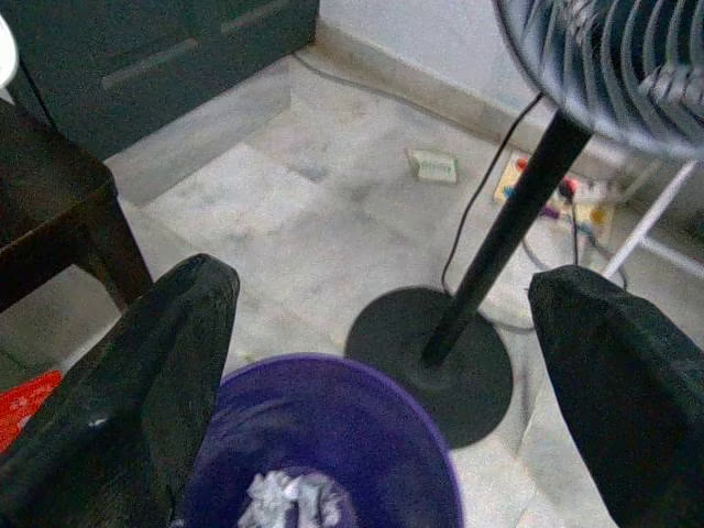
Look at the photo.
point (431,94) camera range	46.9 in.
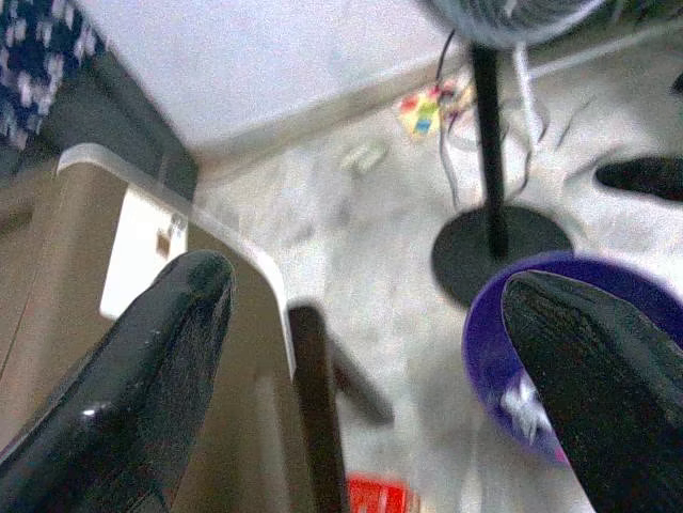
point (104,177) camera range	11.1 in.
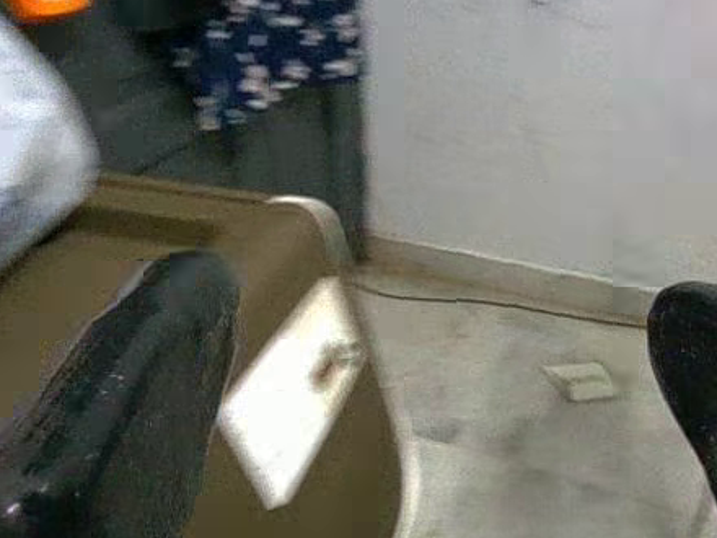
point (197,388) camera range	3.4 in.
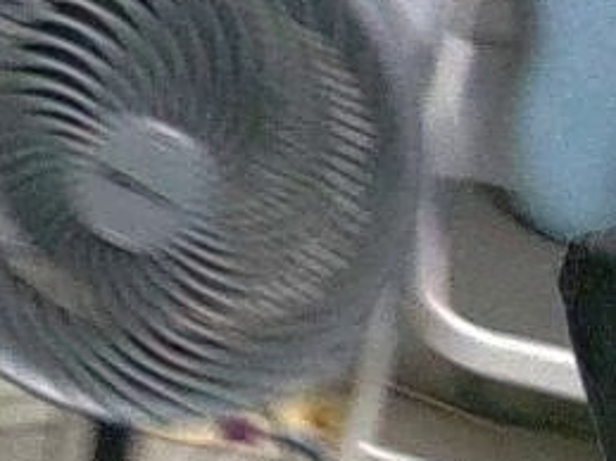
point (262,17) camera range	16.2 in.
